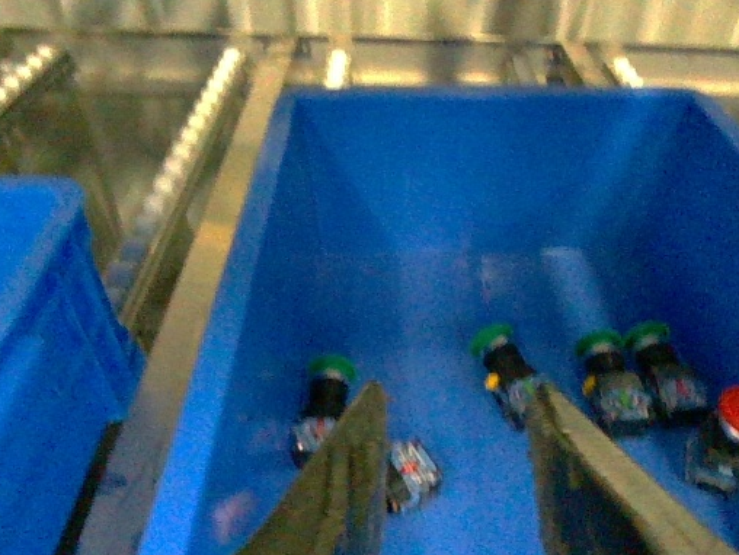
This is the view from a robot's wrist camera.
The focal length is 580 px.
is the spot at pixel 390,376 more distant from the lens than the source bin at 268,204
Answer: Yes.
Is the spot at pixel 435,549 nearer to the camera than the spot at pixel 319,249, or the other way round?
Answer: The spot at pixel 435,549.
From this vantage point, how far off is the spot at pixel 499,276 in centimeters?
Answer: Roughly 56.7 centimetres.
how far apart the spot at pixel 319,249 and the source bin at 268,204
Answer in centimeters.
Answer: Roughly 20.0 centimetres.
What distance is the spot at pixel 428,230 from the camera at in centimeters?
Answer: Roughly 58.0 centimetres.
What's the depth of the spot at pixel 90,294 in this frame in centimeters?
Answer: Roughly 38.8 centimetres.
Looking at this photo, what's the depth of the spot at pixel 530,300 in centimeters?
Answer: Roughly 54.1 centimetres.
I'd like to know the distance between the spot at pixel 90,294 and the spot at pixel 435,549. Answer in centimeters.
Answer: Roughly 27.5 centimetres.
